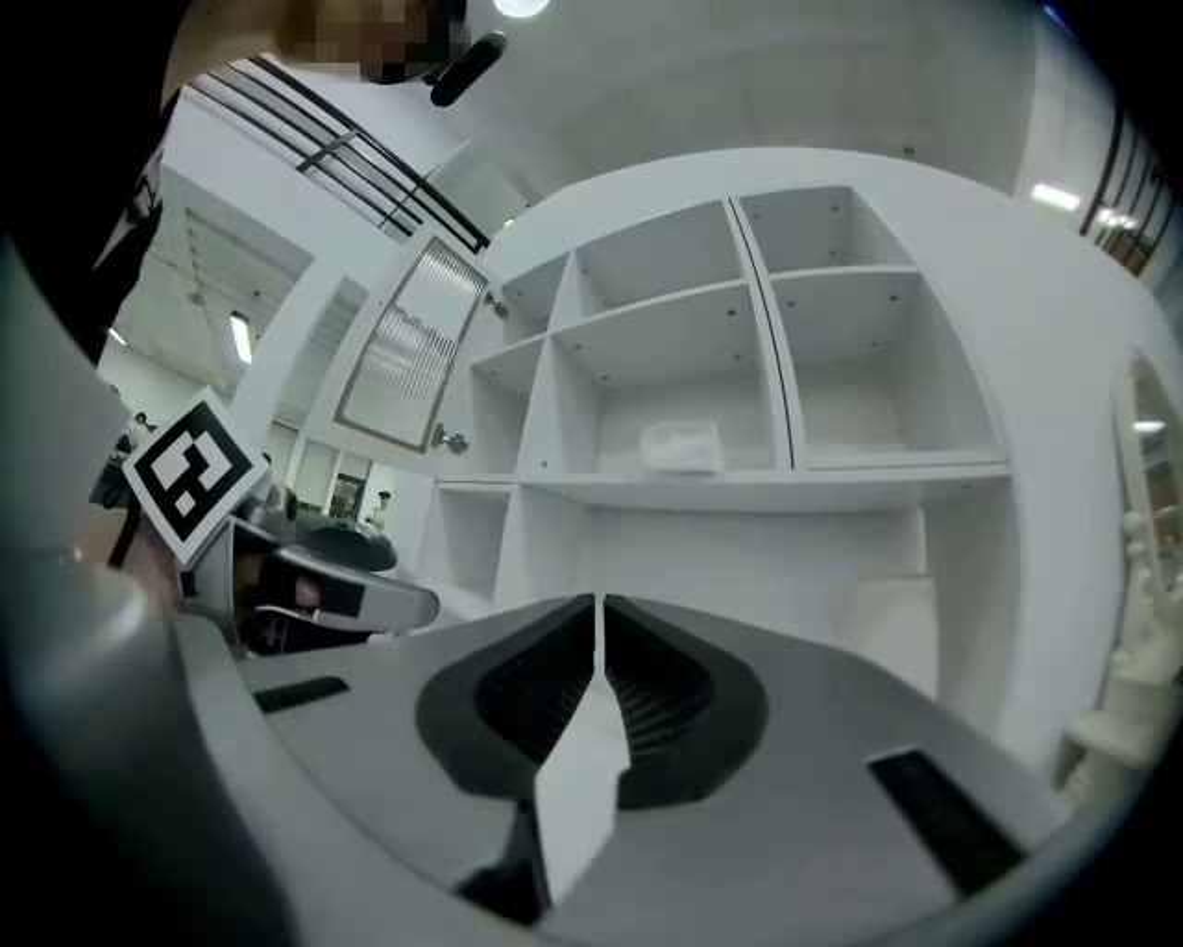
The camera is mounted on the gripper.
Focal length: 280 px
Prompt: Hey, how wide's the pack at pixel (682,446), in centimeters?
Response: 6.7 cm.

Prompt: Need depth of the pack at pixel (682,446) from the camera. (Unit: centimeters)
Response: 32.8 cm.

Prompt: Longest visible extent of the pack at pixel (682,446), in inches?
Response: 4.1 in.

